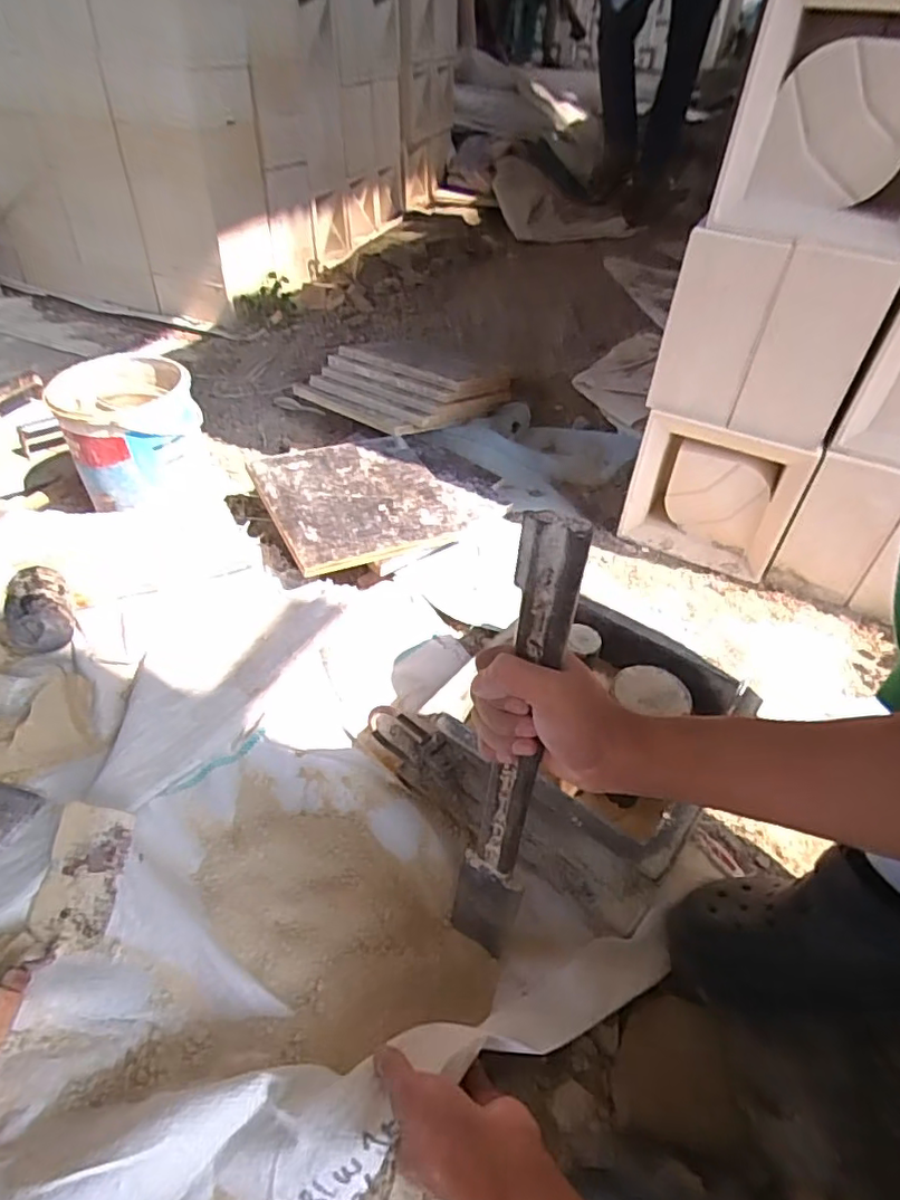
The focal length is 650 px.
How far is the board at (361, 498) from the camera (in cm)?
93.8
